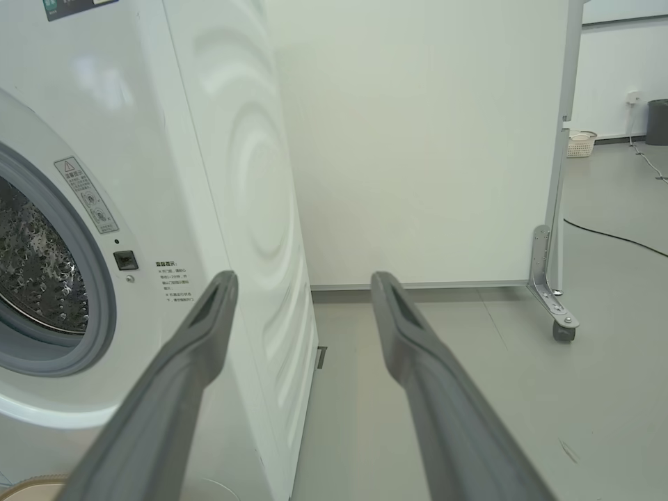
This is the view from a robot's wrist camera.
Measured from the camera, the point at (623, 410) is 0.703m away.
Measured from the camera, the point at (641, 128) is 2.823m away.
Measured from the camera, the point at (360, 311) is 1.095m away.
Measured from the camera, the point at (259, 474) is 0.449m away.
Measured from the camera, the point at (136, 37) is 0.256m away.
